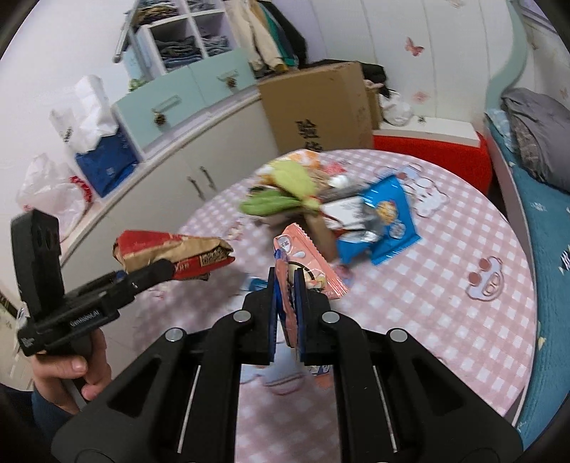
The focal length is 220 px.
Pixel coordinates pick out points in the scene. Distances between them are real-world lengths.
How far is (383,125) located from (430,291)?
1.269m

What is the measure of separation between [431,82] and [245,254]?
150.8cm

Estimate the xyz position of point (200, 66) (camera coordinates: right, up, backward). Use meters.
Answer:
(-0.398, 0.711, -0.776)

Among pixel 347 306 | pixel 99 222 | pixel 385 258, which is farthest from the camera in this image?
pixel 99 222

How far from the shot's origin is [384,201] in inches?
8.41

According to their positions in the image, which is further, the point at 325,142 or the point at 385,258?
the point at 325,142

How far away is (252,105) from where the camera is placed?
38.66 inches

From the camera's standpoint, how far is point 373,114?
1118 millimetres

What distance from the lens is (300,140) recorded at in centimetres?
106.0

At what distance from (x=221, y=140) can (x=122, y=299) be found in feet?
2.914

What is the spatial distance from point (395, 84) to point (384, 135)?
42.2 cm

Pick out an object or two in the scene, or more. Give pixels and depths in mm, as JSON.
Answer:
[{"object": "blue snack packet", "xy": [387, 221], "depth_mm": 215}, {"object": "thin pink snack wrapper", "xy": [308, 264], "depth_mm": 133}]

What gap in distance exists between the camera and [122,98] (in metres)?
0.565

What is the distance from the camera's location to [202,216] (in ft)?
1.344

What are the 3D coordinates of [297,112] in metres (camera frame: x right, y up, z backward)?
(0.051, 0.504, -0.942)

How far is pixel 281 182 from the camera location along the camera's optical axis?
0.217 meters

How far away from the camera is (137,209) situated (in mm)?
654

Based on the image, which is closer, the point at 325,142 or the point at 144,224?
the point at 144,224
